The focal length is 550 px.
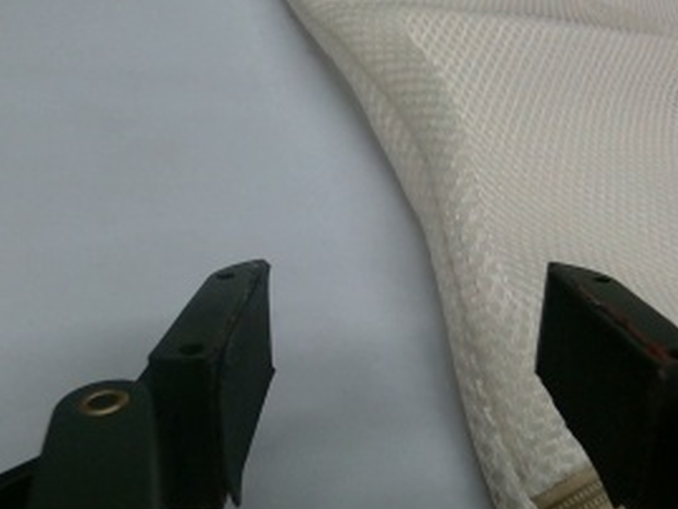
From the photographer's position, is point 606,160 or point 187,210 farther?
point 606,160

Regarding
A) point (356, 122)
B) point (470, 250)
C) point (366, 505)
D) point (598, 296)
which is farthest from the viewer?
point (356, 122)

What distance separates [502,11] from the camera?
292 mm

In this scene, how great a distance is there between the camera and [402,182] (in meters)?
0.175

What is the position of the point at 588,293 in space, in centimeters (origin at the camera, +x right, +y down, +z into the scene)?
(4.0, 0.6, 8.6)

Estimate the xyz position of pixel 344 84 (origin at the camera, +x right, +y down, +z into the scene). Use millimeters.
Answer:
(2, -66, 214)

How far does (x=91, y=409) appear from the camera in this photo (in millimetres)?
65

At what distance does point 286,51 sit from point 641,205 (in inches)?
5.89

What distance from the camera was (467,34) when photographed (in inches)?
8.68

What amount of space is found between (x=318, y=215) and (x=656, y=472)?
0.373 ft

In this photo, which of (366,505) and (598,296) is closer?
(598,296)

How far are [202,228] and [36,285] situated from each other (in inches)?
1.70

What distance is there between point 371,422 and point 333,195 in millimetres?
74

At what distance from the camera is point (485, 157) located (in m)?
0.198

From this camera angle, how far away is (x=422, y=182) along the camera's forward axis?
168 mm

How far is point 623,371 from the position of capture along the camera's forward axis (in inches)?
2.94

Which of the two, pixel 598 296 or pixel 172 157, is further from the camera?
pixel 172 157

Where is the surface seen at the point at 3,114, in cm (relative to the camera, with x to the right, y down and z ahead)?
(-10.0, -4.2, 16.6)

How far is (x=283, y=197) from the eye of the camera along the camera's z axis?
16.7 cm

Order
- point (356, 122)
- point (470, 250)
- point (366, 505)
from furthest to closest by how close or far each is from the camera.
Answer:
1. point (356, 122)
2. point (470, 250)
3. point (366, 505)

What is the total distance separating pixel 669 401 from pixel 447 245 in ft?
0.293

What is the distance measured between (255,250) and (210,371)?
8.4 cm

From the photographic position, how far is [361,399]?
12.8 cm
